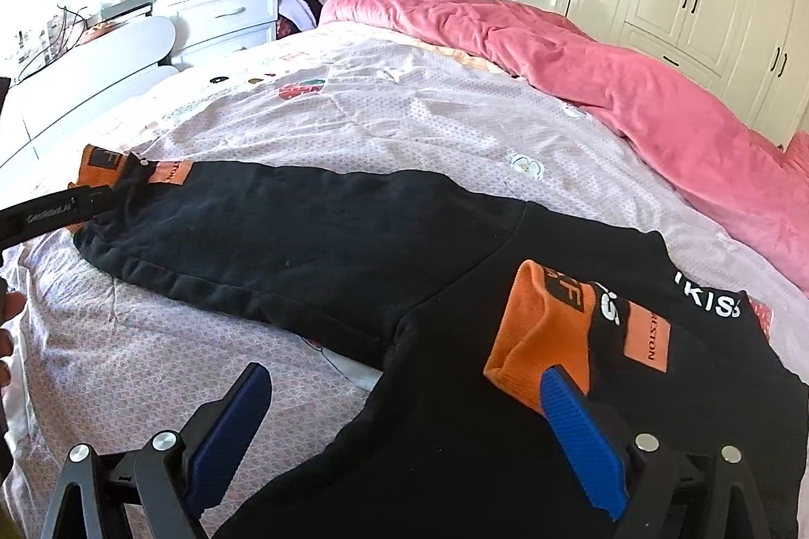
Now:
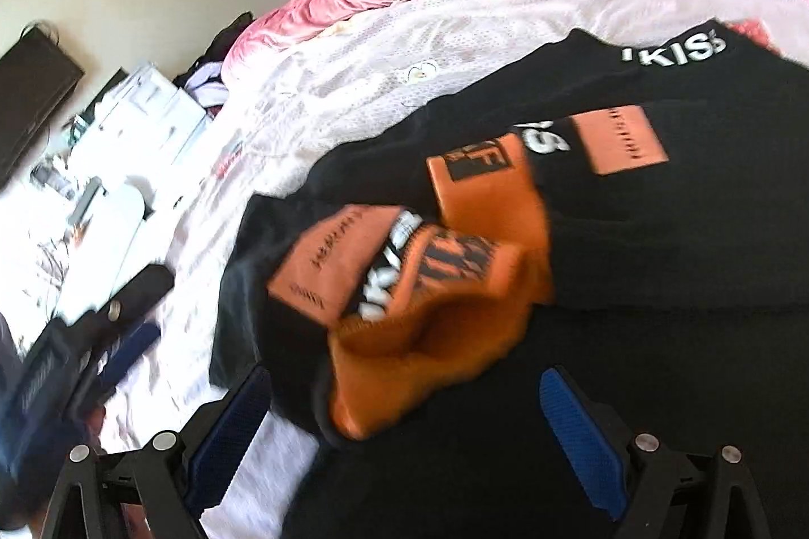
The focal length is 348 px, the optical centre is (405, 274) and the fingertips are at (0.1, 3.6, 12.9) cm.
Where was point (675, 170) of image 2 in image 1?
[668, 383]
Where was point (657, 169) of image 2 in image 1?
[656, 373]
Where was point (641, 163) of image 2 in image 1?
[650, 364]
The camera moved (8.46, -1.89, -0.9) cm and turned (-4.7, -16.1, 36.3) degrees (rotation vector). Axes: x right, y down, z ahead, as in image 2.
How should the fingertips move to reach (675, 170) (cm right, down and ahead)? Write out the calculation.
Match in image 1: (668, 383)
Lens distortion: too large to triangulate
Estimated depth ≈ 12.1 cm
Right of the camera ≈ 12.6 cm
Down from the camera ≈ -4.9 cm
Offset = (right, down, depth) - fingertips = (12.6, -4.9, 12.1) - (0.1, 3.6, 12.9) = (12.5, -8.5, -0.8) cm
Between the fingers? no
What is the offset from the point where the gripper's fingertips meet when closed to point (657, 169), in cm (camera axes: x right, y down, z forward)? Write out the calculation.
Match in image 1: (656, 373)
Lens distortion: too large to triangulate
Estimated depth ≈ 12.8 cm
Right of the camera ≈ 12.0 cm
Down from the camera ≈ -5.0 cm
Offset = (right, down, depth) - fingertips = (12.0, -5.0, 12.8) - (0.1, 3.6, 12.9) = (11.9, -8.6, -0.1) cm
Between the fingers? no
